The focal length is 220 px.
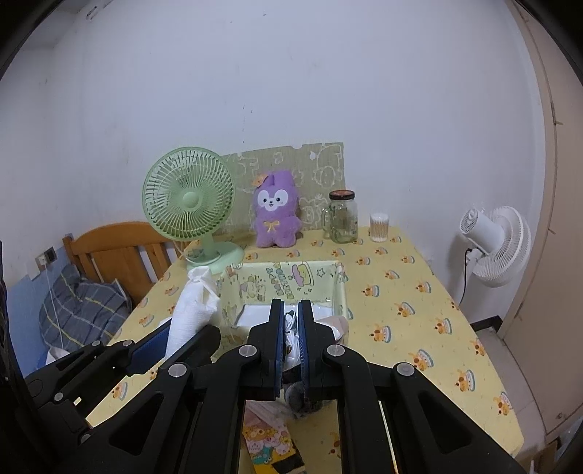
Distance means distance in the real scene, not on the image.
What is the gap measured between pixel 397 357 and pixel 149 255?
0.918 metres

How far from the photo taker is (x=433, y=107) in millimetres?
512

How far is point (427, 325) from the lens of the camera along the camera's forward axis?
0.314 metres

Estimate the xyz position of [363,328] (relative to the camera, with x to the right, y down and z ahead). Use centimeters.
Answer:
(12.1, 13.0, 33.9)

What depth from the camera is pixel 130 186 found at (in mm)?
698

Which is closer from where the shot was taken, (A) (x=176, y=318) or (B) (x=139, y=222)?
(A) (x=176, y=318)

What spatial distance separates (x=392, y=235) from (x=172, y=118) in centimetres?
81.4

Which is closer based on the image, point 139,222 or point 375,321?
point 375,321

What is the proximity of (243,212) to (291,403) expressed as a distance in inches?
24.53

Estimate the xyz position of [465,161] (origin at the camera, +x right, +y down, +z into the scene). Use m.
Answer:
(0.626, -0.316, 0.573)

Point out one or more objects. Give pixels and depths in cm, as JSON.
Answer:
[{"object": "pouch", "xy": [193, 310], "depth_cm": 13.4}]

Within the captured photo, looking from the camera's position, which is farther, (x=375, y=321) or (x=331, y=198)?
(x=331, y=198)

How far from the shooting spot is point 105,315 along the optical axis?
0.680m

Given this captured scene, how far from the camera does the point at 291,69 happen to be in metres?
0.510

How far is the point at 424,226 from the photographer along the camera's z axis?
0.699 m

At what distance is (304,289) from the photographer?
0.378m

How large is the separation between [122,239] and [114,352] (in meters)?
0.927

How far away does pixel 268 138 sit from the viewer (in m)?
0.616
